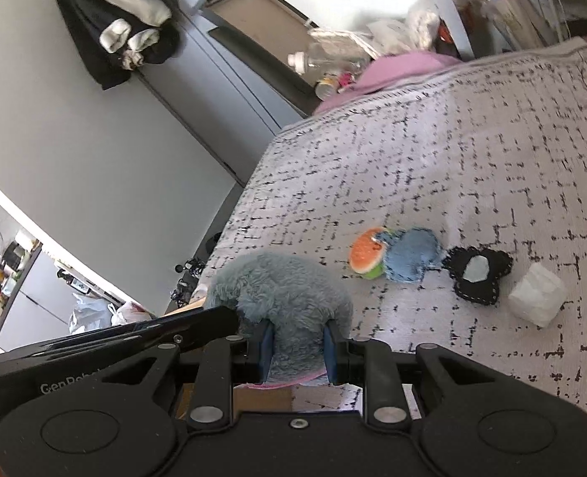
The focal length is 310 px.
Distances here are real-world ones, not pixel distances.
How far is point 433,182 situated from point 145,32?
4.062 feet

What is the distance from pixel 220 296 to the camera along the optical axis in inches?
5.97

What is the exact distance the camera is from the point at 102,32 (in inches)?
34.49

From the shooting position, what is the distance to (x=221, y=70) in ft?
4.13

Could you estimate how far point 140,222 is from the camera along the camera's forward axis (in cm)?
139.0

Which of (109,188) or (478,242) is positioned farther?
(109,188)

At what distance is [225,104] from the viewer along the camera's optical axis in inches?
56.23

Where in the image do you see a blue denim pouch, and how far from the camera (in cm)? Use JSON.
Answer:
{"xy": [411, 256], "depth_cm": 29.8}

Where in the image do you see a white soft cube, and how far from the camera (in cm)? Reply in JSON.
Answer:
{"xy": [537, 295], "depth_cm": 18.3}

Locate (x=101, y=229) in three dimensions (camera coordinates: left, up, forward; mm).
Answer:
(874, 46, 1227)

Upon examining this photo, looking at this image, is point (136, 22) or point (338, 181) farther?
point (136, 22)

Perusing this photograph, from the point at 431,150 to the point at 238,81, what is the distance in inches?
45.52

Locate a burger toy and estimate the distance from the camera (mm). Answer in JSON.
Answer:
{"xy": [368, 251], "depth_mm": 331}

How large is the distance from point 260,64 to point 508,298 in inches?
33.17

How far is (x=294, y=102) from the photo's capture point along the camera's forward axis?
0.83 meters

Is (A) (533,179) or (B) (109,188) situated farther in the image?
(B) (109,188)

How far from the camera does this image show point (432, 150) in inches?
16.04

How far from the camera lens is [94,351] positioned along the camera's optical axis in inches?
3.53

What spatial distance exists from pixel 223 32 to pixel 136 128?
2.912 feet

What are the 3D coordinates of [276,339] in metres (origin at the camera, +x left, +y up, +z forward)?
(0.007, -0.043, 0.128)
